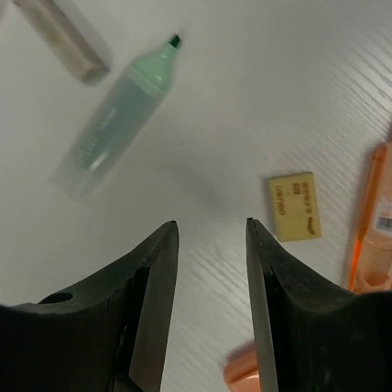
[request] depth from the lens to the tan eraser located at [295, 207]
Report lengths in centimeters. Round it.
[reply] Approximately 18 centimetres.
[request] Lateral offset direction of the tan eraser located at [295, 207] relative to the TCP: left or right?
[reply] Right.
